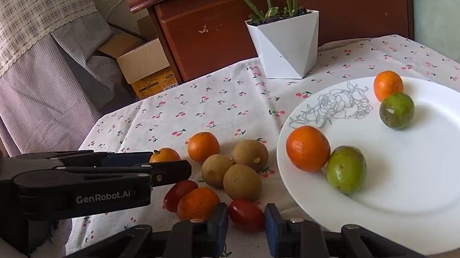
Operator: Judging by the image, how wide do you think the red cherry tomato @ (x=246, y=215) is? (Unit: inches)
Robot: About 0.7 inches, judging by the image.
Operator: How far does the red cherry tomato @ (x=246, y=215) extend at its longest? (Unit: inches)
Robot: It comes to about 1.1 inches.
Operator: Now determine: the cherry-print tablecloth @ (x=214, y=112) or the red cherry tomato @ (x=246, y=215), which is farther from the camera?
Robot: That would be the cherry-print tablecloth.
